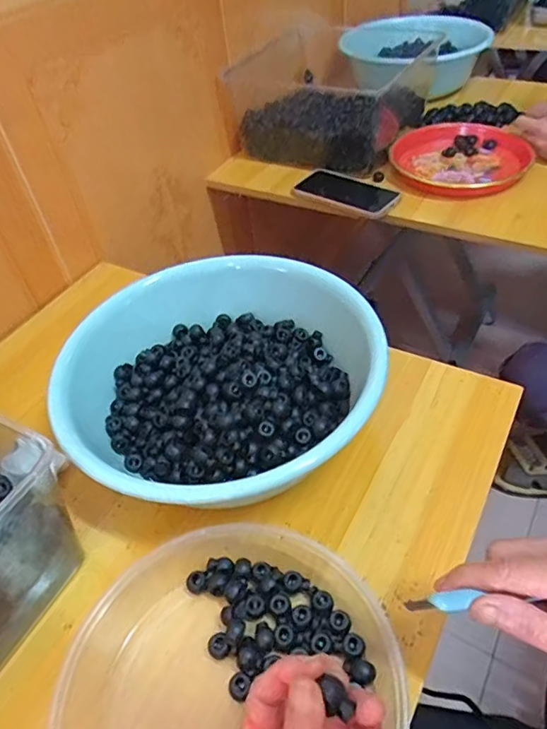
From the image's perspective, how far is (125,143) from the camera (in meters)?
0.758

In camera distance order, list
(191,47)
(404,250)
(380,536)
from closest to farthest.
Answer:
(380,536), (191,47), (404,250)

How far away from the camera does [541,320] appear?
144.3cm

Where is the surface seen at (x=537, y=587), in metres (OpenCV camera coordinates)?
(0.141, 0.119, 0.285)

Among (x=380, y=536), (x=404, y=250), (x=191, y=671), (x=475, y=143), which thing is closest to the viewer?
(x=191, y=671)

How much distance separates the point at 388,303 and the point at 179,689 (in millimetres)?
1083

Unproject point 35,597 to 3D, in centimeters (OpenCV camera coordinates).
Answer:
(-19.0, 18.7, 42.5)

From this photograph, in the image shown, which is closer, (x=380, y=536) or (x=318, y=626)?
(x=318, y=626)

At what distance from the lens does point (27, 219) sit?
0.669 meters

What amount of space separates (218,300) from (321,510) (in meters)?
0.260

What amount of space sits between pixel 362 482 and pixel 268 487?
4.59 inches

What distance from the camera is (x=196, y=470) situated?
1.505 ft

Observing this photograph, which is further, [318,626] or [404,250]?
[404,250]

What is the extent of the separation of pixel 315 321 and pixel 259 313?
0.068 m

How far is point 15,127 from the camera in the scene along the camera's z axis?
61.5cm

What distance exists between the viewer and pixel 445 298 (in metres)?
1.314

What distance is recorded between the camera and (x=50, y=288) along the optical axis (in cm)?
72.3

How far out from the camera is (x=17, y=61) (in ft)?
1.924

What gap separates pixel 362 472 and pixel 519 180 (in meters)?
0.565

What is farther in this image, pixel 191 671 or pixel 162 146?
pixel 162 146

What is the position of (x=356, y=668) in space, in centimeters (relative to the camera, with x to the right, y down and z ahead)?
(5.8, 21.1, 36.9)

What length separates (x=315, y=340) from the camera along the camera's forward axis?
1.885 ft

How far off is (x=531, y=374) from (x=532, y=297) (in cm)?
69.0
